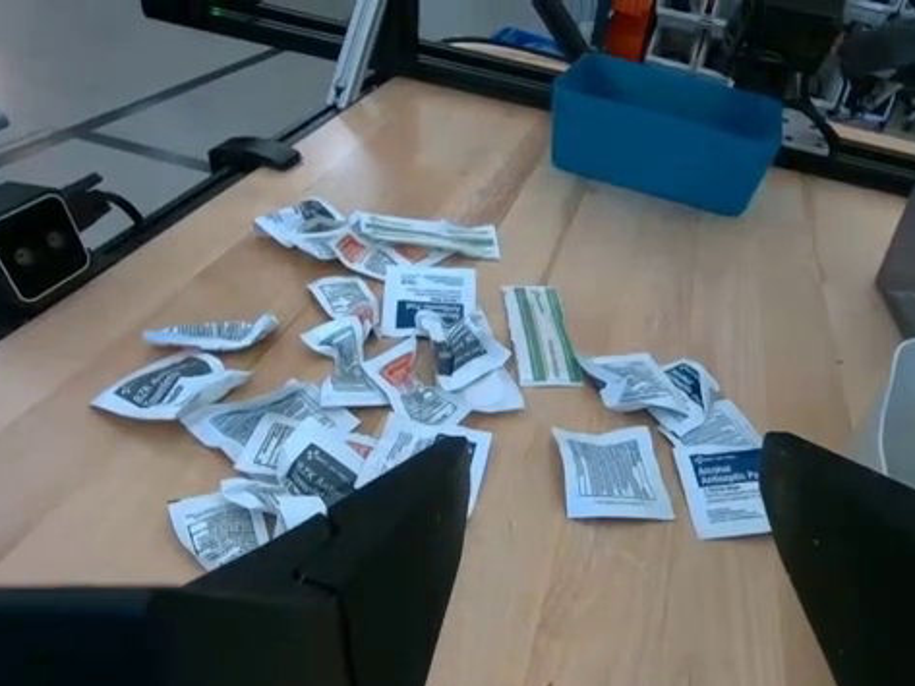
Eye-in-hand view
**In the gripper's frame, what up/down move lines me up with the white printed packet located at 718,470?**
The up/down move of the end effector in its own frame that lines it up with the white printed packet located at 718,470 is 102 mm down.

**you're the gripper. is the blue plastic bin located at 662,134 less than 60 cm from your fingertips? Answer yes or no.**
yes

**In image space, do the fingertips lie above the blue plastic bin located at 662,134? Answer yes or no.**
No.

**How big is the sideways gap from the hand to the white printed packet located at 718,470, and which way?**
67 mm right to line up with the white printed packet located at 718,470.

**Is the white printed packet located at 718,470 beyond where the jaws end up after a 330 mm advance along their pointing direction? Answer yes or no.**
no

